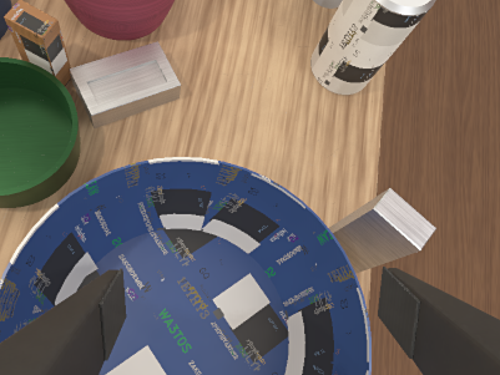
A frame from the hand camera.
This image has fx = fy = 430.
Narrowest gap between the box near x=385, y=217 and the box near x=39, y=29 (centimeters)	27cm
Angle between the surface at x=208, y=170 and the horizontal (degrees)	87°
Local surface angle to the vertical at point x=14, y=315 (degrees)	8°
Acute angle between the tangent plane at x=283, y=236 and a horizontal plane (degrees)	75°
